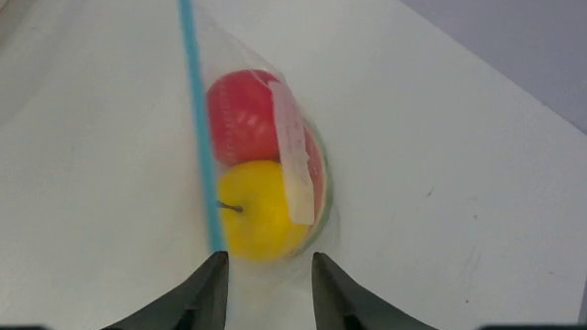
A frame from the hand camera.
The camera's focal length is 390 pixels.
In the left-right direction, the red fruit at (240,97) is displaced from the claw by 2.3 centimetres to the left.
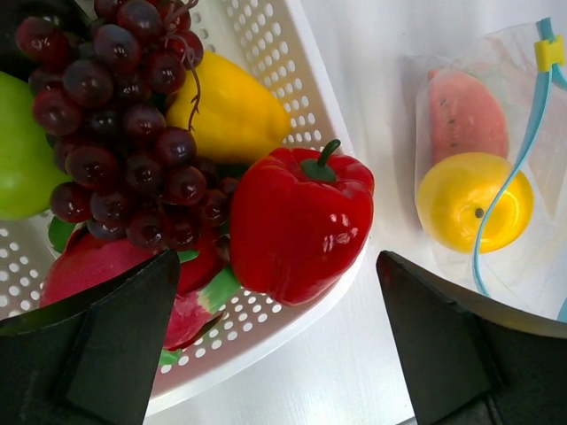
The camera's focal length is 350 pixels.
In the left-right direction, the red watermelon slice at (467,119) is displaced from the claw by 16.2 centimetres to the right.
